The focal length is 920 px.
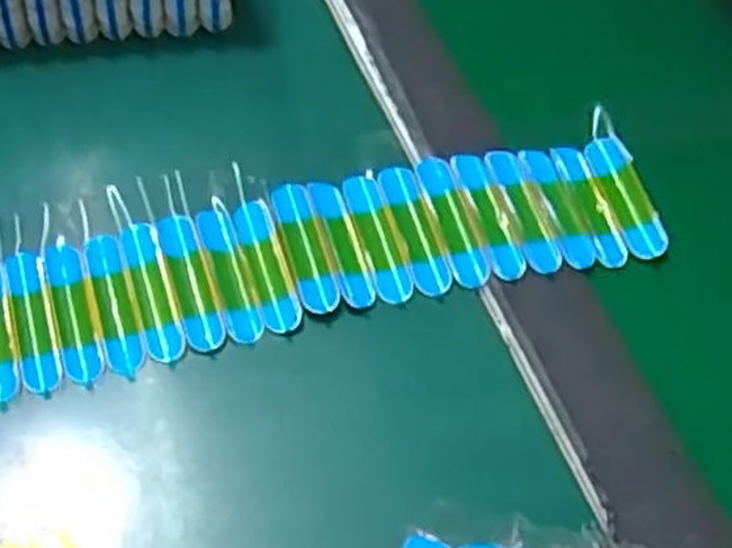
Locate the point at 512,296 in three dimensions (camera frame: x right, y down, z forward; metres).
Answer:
(0.056, 0.010, 0.372)

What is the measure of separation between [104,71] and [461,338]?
0.678 ft

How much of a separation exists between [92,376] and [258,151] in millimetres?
126

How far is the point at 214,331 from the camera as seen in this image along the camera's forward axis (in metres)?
0.347

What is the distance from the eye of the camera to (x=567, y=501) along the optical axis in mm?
324

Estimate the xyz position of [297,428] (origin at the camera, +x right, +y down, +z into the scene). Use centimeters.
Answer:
(-2.6, 5.7, 33.3)

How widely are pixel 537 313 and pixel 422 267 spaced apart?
0.048 meters

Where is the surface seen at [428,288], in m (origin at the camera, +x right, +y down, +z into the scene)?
(0.023, 0.006, 0.368)

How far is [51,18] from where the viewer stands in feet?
1.358

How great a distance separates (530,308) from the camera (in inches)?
14.57

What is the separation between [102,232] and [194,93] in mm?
88

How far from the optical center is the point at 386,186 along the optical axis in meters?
0.392

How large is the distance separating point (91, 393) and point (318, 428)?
0.280 ft

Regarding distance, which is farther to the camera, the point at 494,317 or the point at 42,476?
the point at 494,317

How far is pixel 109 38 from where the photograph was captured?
1.409ft

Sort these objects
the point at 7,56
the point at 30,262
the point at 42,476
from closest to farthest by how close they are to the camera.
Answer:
1. the point at 42,476
2. the point at 30,262
3. the point at 7,56

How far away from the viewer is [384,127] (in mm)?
410

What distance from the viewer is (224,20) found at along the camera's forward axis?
0.436 metres

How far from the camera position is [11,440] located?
1.041 feet

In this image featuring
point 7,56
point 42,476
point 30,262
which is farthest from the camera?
point 7,56

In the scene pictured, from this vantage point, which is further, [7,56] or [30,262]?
[7,56]
